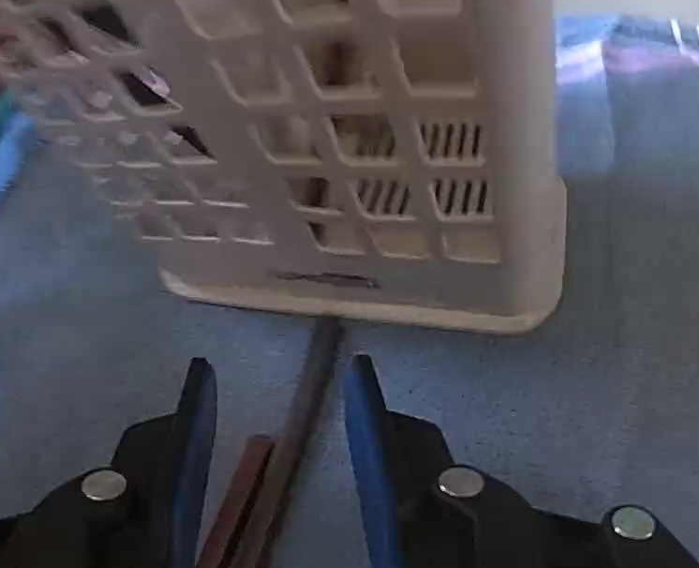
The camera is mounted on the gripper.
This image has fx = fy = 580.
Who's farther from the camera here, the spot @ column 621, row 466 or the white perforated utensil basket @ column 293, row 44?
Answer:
the spot @ column 621, row 466
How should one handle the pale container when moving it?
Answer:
Keep it upright and lift gently.
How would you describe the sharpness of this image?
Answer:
The image is rather soft and slightly blurred, with little fine detail.
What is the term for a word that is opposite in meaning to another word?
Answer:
Such a word is called an antonym.
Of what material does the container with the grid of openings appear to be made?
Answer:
It appears to be made of moulded plastic.
